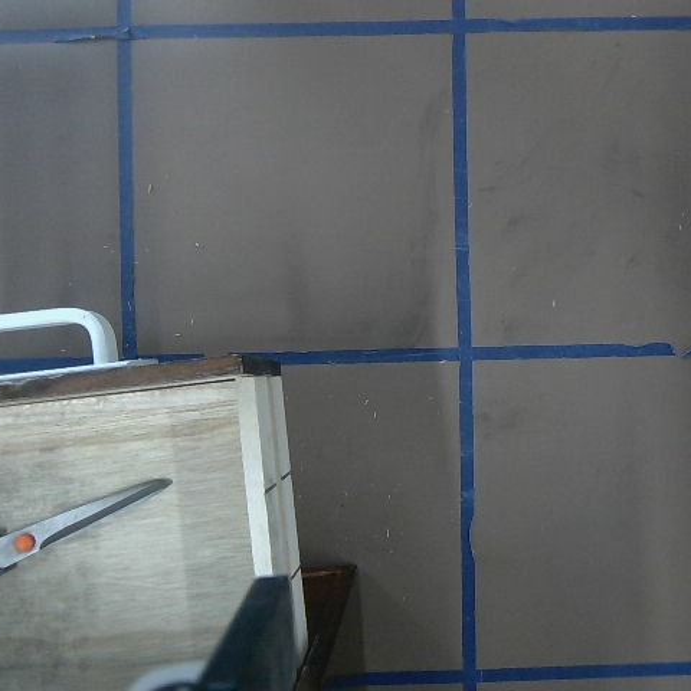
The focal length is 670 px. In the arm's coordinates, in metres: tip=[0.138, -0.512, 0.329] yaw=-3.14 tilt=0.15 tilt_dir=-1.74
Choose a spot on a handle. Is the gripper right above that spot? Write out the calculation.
Handle: pixel (100, 331)
Where the gripper would land: (450, 447)
Error right in the image ≈ -0.233 m
Error up in the image ≈ 0.086 m
Image right, in the arm's axes = (cos(yaw), sin(yaw)) = (cos(-3.14), sin(-3.14)) = (-1.000, -0.002)
Image up, in the arm's axes = (-sin(yaw), cos(yaw)) = (0.002, -1.000)
Move = error right · image right + error up · image up = -0.233 · (-1.000, -0.002) + 0.086 · (0.002, -1.000) = (0.233, -0.086) m
Target = tip + move = (0.138, -0.512) + (0.233, -0.086) = (0.371, -0.598) m
Distance to move = √(0.233² + (-0.086)²) = 0.248 m
Lined up (within 0.02 m)? 0.248 ≥ 0.02, so no
